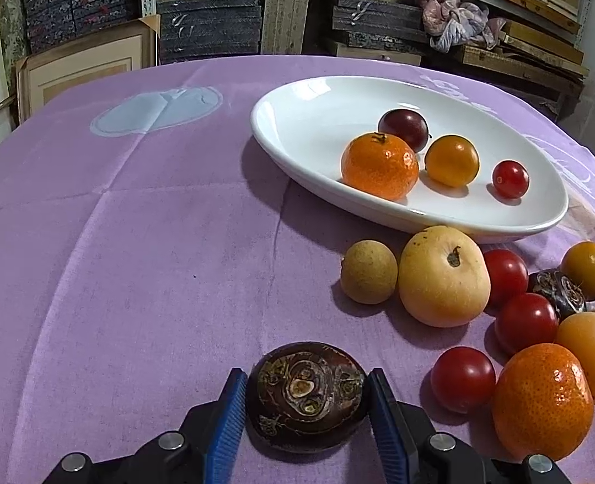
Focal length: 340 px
Question: Tell me the distance from the viewpoint to pixel (215,10). Give it in cm. Number only.
Answer: 104.0

Question: Tell me the distance from the viewpoint to pixel (294,46). Give it in cm. Number only.
Answer: 119.2

Question: Tell me the distance from the viewpoint to pixel (385,347). Give it in cm. Number only.
Answer: 14.1

Question: Tell me the distance from the viewpoint to pixel (209,368). Give it in cm. Number only.
Answer: 13.0

Question: Tell me the distance from the viewpoint to pixel (344,52). Give it in cm. Number only.
Answer: 117.0

